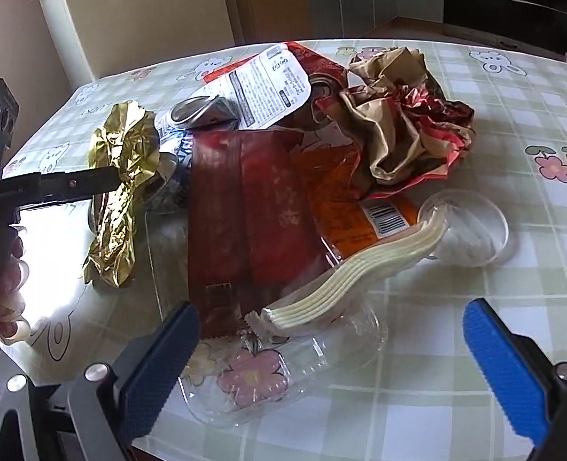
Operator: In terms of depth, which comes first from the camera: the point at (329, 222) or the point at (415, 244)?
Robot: point at (415, 244)
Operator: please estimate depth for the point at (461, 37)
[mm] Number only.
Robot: 1608
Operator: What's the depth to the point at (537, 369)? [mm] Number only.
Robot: 59
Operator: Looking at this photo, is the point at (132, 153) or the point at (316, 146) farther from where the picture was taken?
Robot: point at (316, 146)
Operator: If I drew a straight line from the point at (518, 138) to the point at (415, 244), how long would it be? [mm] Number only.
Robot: 204
